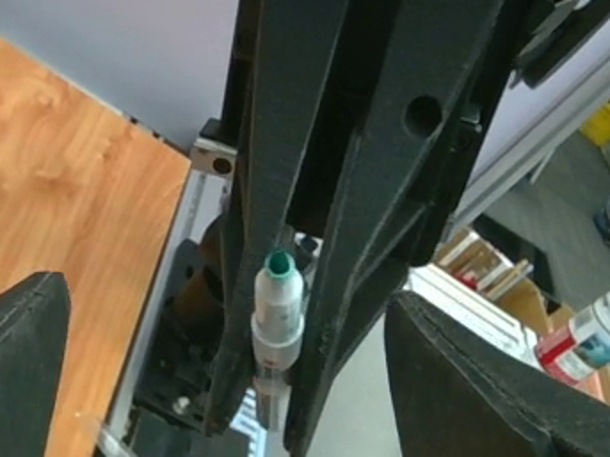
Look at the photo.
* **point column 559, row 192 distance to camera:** 4410 millimetres
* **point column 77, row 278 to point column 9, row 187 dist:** 100 millimetres
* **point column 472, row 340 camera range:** 109 millimetres
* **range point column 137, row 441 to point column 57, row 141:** 306 millimetres
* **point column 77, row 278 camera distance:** 610 millimetres
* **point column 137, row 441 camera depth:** 548 millimetres
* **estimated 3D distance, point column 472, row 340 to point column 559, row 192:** 4518 millimetres
